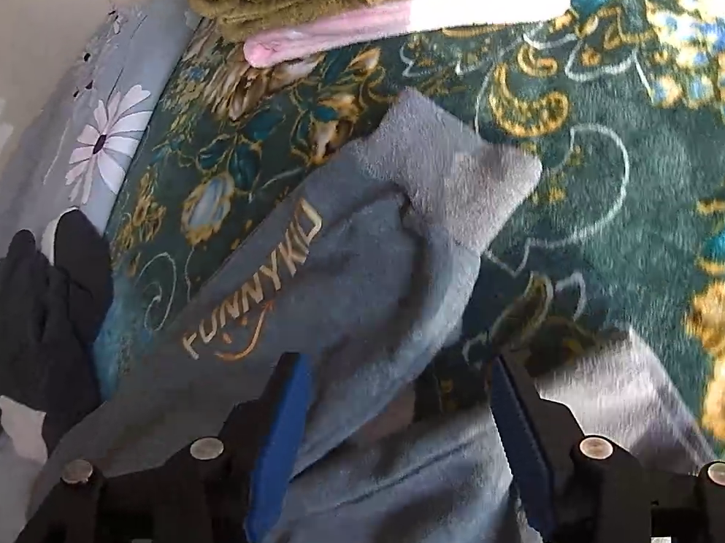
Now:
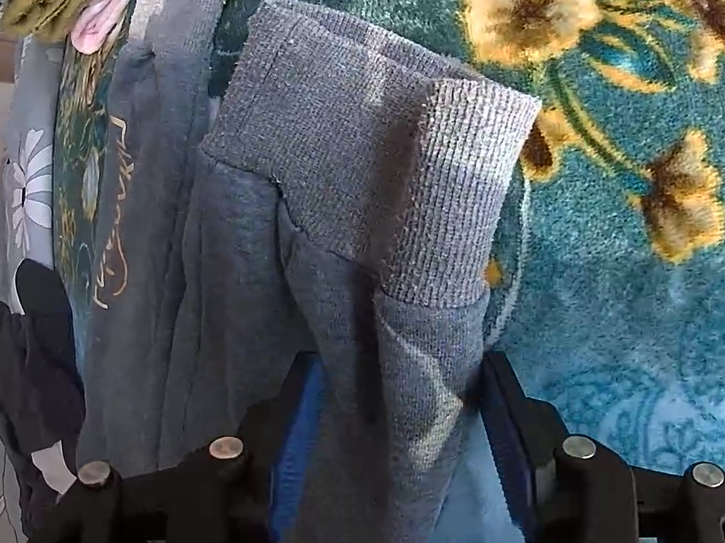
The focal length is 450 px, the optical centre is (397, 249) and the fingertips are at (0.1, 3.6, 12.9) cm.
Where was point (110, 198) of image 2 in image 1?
[250, 262]
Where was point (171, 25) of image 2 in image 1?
[449, 196]
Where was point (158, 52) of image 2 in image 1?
[415, 207]
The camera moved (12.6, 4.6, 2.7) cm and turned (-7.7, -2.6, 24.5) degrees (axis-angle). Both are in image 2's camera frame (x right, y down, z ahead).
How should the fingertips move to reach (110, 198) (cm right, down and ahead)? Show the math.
In image 1: (250, 262)
Lens distortion: too large to triangulate
Depth ≈ 27.1 cm
Right of the camera ≈ -20.4 cm
Down from the camera ≈ -3.6 cm
Offset = (right, down, depth) − fingertips = (-20.4, -3.6, 27.1) − (0.1, 3.6, 12.9) = (-20.5, -7.2, 14.2) cm
Between the fingers? no
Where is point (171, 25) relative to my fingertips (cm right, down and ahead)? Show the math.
In image 1: (449, 196)
Lens distortion: too large to triangulate
Depth ≈ 18.4 cm
Right of the camera ≈ -11.4 cm
Down from the camera ≈ -11.3 cm
Offset = (right, down, depth) − fingertips = (-11.4, -11.3, 18.4) − (0.1, 3.6, 12.9) = (-11.5, -14.9, 5.5) cm
Between the fingers? no
